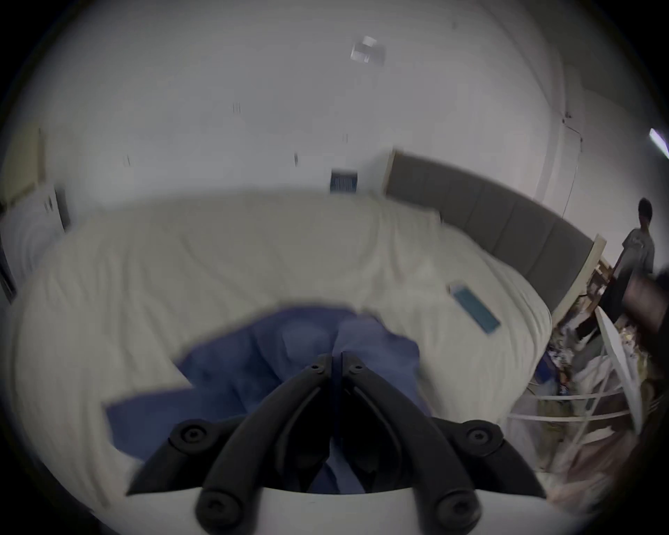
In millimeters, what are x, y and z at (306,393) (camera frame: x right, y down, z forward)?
(-11, 49, 67)

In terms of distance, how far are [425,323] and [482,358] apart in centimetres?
13.7

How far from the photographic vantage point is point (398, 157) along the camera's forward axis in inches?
38.37

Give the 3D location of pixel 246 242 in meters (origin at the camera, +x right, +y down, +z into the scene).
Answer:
(-0.217, -0.063, 0.457)

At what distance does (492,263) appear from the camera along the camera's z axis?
1.654 ft

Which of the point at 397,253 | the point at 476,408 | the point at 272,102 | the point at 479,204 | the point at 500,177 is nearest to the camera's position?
the point at 476,408

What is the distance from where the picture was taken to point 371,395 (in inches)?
2.62

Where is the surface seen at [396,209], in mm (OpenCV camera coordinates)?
(257, -246, 779)

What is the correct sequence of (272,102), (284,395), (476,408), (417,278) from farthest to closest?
(272,102)
(417,278)
(476,408)
(284,395)

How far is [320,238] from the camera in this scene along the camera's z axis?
1.694 feet

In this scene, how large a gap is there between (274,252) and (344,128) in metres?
0.92

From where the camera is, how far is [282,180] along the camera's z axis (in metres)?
1.00

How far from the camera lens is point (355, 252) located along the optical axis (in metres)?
0.48

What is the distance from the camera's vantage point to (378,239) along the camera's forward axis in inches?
21.40

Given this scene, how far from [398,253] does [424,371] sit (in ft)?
1.02

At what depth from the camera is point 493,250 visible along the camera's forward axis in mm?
548

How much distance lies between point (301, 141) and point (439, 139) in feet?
3.38

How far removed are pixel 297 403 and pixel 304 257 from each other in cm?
38.8

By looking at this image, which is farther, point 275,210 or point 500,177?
point 500,177

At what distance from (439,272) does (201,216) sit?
74.2cm

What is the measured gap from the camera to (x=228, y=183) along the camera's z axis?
886 millimetres

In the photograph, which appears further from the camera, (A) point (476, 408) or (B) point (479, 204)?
(B) point (479, 204)

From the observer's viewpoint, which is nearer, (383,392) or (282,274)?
(383,392)
